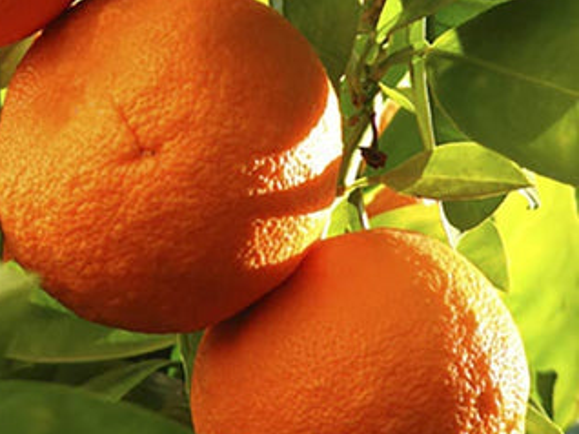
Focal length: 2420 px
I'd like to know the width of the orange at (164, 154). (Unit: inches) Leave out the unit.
2.8

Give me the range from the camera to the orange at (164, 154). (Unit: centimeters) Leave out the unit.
50.7

